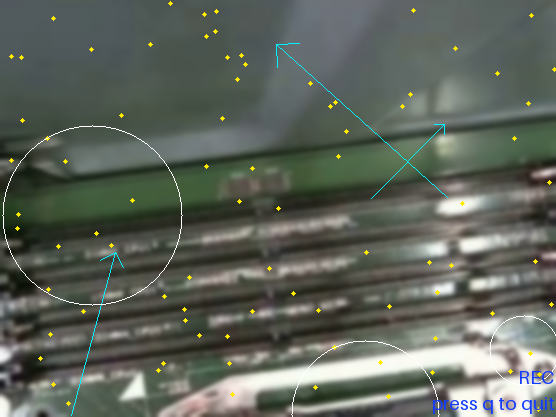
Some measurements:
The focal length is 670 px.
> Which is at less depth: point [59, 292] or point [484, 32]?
point [484, 32]
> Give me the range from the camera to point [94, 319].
about 6.3 inches
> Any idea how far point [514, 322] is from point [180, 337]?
about 3.4 inches
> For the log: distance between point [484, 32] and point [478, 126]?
about 3.2 inches
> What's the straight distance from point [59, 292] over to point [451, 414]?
about 4.0 inches
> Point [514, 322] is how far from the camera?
about 6.8 inches
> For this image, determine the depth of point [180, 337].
about 6.4 inches
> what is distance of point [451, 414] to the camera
about 6.4 inches
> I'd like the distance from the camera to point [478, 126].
about 6.8 inches
